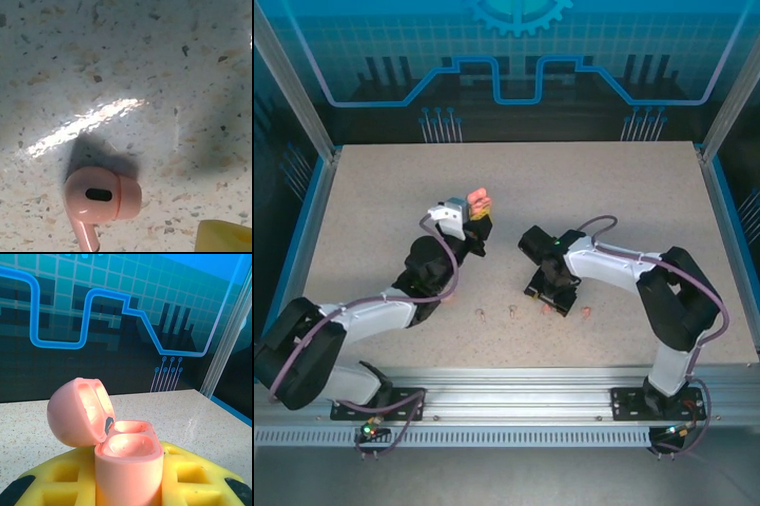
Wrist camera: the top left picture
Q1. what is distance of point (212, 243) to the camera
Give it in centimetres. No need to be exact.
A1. About 9 centimetres

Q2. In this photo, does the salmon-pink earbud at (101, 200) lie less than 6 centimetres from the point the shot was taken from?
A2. No

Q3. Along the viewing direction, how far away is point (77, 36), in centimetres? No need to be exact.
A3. About 9 centimetres

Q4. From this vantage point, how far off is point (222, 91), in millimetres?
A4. About 94 millimetres

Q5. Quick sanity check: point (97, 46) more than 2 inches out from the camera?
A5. Yes

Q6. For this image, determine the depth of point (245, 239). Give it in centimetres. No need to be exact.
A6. About 8 centimetres

